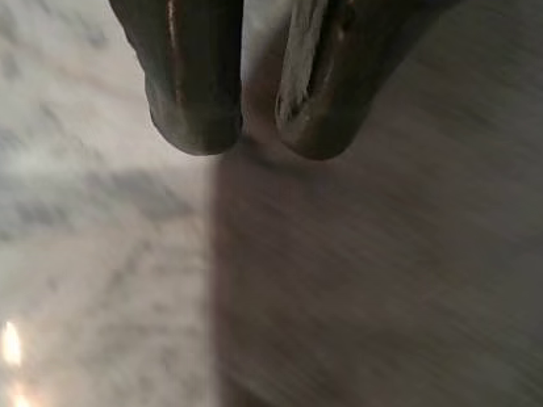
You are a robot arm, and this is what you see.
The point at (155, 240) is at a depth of 65.1 cm.
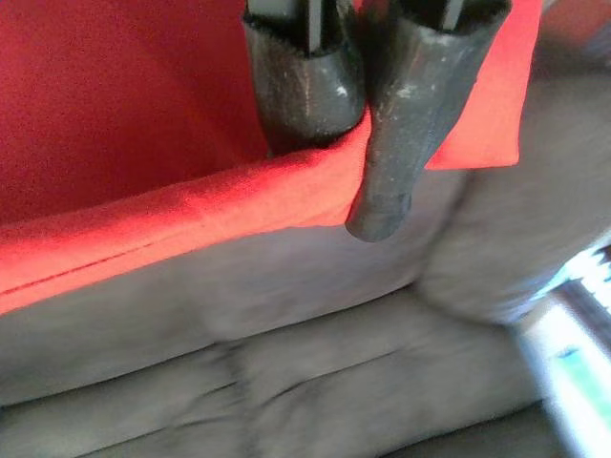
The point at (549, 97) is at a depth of 47.6 cm.
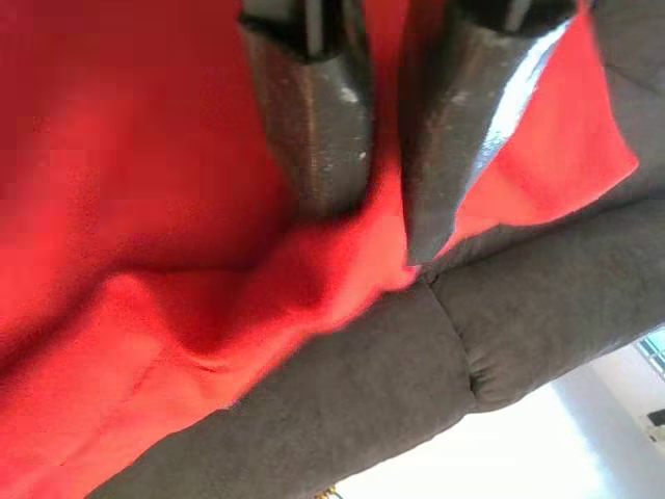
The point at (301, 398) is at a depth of 50.2 cm.
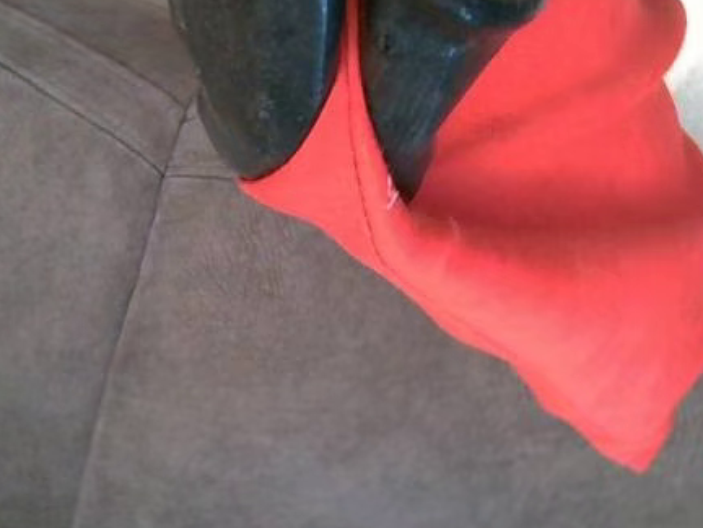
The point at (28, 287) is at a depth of 37.1 cm.
